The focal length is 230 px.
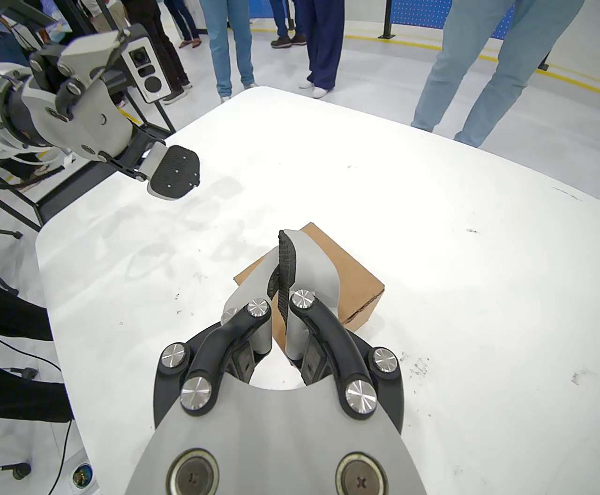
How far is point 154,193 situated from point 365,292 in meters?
0.209

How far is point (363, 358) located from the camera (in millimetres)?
74

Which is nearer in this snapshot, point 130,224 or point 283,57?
point 130,224

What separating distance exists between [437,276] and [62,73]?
0.360 meters

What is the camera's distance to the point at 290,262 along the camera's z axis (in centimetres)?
10.5

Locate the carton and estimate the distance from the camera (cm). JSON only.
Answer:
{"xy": [349, 273], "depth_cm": 16.0}

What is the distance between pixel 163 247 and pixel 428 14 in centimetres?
293.1

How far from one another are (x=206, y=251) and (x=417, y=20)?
115.88 inches

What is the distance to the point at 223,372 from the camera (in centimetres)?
6.4

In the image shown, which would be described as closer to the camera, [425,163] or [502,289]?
[502,289]

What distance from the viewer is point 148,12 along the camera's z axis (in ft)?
5.216

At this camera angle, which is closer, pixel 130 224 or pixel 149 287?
pixel 149 287

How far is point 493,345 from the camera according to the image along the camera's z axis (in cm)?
18.5

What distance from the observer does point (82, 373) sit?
9.41 inches

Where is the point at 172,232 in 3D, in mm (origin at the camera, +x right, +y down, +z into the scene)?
(-173, -10, 331)

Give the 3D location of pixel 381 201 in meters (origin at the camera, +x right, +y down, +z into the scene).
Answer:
(0.119, -0.049, 0.292)

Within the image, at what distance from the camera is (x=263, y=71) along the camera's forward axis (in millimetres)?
2154

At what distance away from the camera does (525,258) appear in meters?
0.218
